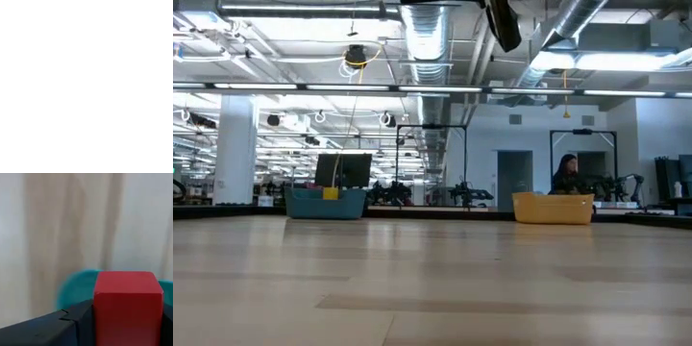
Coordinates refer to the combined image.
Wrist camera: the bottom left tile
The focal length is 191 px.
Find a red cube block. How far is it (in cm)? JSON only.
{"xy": [127, 309], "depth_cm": 8.4}
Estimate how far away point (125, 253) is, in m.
0.23
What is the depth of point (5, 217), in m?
0.19
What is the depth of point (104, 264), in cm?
22.9
